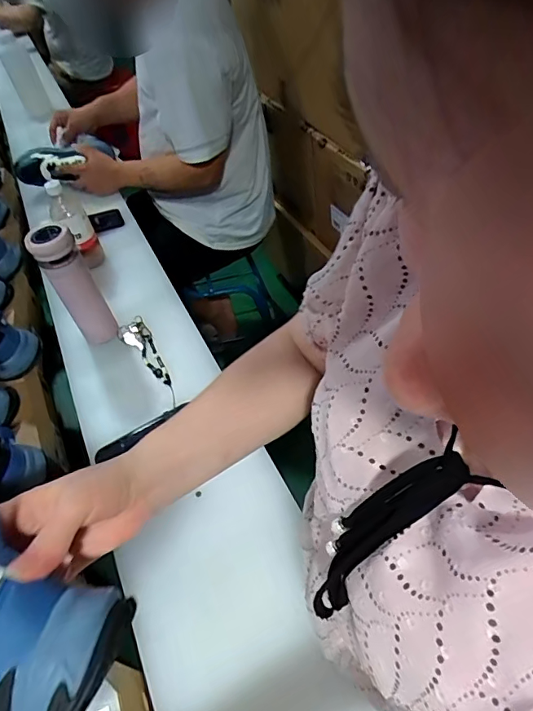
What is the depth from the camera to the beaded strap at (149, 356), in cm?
82.9
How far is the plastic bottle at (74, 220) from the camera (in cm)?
99.4
